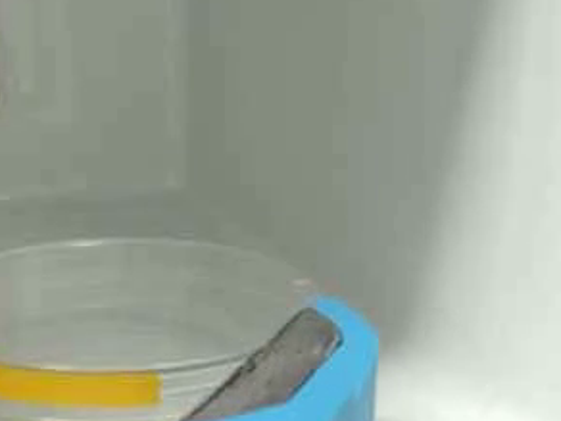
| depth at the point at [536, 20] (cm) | 20.6 |
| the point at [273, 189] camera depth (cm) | 34.8 |
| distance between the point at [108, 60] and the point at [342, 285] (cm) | 15.7 |
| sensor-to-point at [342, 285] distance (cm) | 30.6 |
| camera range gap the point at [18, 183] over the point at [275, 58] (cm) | 5.9 |
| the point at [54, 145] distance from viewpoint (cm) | 39.3 |
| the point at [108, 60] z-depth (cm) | 38.9 |
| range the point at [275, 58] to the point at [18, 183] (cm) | 13.6 |
